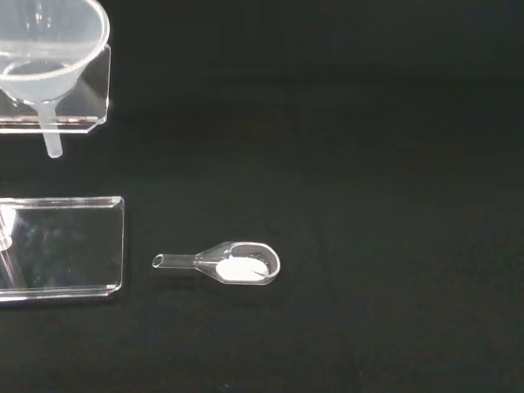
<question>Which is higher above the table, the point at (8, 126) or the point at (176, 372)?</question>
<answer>the point at (8, 126)</answer>
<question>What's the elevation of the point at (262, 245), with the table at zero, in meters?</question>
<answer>~0.018 m</answer>
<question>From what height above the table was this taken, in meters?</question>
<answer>~0.427 m</answer>
